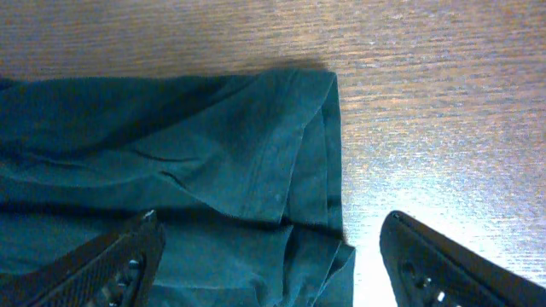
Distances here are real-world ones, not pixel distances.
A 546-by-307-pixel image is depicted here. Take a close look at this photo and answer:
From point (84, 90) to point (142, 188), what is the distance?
74 millimetres

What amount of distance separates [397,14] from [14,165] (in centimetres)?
26.4

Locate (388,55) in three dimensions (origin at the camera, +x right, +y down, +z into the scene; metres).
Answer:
(0.072, -0.059, 0.168)

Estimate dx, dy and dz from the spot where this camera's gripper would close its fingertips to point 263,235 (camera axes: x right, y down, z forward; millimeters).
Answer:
(-4, 18, 80)

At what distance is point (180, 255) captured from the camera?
0.178m

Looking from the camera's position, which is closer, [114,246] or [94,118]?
[114,246]

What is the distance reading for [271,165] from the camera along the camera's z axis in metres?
0.171

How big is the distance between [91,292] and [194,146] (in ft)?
0.374

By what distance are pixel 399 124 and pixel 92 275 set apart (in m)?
0.168

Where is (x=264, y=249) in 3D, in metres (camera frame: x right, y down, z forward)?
(-0.004, 0.061, 0.173)

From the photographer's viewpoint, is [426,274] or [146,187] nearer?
[426,274]

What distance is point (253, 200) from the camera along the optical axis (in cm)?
17.4

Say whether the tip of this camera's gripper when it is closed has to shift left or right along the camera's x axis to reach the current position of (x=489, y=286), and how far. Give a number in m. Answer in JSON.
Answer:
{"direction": "right", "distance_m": 0.042}

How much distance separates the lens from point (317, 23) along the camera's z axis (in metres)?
0.170

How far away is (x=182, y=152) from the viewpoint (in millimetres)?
170

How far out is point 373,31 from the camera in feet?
0.550

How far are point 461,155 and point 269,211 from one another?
12.3cm

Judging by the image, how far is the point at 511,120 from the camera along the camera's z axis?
164mm

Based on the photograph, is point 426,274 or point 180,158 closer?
point 426,274

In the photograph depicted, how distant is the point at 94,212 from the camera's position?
0.623 ft

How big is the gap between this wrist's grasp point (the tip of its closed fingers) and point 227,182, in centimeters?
8.2

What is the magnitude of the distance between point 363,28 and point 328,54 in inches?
1.01

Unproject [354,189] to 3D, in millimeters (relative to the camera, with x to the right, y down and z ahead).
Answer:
(53, 24, 175)

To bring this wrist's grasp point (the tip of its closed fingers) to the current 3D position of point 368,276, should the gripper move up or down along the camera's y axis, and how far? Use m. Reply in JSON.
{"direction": "down", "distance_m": 0.046}

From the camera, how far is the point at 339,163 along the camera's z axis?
17.4 centimetres
